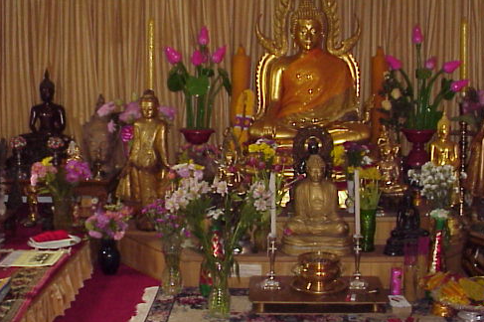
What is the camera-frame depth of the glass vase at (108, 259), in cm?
490.2
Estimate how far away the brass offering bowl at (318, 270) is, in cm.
419.1
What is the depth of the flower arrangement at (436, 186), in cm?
458.2
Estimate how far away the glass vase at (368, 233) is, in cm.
477.3
